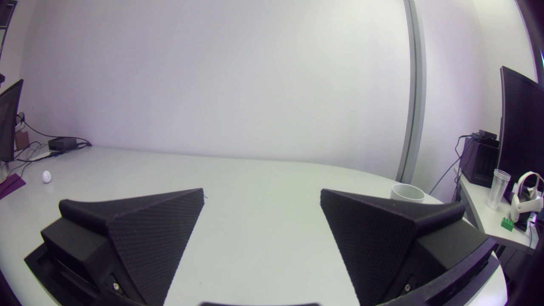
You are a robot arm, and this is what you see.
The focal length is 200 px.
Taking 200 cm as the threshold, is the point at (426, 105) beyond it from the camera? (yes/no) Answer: No
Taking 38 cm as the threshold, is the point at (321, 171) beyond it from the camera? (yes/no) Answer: Yes
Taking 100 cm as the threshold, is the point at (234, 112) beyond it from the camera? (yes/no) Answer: No
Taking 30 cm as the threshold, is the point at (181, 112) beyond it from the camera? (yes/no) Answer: Yes
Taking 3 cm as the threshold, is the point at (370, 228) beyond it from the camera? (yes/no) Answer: Yes
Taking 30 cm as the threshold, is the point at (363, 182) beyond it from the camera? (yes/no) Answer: Yes
